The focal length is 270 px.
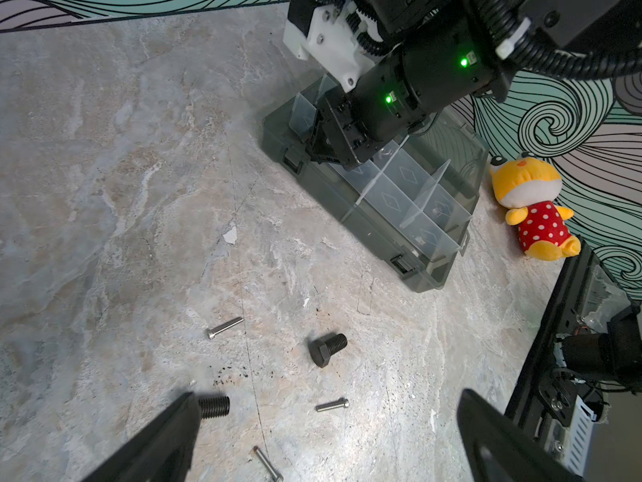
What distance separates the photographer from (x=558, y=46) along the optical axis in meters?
0.14

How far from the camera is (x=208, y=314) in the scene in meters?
0.28

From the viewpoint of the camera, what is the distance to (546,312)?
1.538 ft

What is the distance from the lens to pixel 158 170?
313 millimetres

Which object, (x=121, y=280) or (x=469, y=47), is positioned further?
(x=121, y=280)

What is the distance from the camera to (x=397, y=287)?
37.1 cm

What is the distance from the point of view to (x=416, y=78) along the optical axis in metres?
0.19

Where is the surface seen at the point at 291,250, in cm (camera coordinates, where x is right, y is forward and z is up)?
(-3.5, 33.6, -1.1)

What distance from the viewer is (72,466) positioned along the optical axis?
0.683 ft

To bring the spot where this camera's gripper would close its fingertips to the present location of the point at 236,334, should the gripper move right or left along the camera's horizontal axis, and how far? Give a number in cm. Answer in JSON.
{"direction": "left", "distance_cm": 9.0}

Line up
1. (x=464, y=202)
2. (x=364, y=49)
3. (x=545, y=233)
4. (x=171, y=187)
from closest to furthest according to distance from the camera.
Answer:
1. (x=364, y=49)
2. (x=171, y=187)
3. (x=464, y=202)
4. (x=545, y=233)

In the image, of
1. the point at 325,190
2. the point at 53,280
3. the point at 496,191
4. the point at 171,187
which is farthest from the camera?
the point at 496,191

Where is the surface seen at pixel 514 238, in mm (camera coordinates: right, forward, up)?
(371, 504, 4)

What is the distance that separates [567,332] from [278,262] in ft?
1.67

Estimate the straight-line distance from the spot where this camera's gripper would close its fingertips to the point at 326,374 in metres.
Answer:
0.22

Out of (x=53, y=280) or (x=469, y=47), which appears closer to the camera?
(x=469, y=47)

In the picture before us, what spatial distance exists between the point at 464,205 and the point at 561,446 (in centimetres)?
34.8

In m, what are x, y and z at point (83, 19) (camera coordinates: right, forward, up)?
(-0.297, 0.354, 0.260)

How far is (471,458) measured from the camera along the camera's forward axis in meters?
0.08

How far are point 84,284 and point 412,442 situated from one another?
1.207 feet

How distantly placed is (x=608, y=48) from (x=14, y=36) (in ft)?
1.73

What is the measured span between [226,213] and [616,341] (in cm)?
54.1

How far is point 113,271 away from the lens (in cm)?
26.3

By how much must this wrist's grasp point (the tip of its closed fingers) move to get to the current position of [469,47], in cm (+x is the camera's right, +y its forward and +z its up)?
(8.9, 7.2, 16.4)

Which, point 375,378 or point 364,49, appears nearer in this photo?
point 364,49

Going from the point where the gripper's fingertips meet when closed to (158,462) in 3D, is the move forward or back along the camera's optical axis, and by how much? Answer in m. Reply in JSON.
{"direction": "back", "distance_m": 0.022}

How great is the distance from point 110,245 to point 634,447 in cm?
79.5
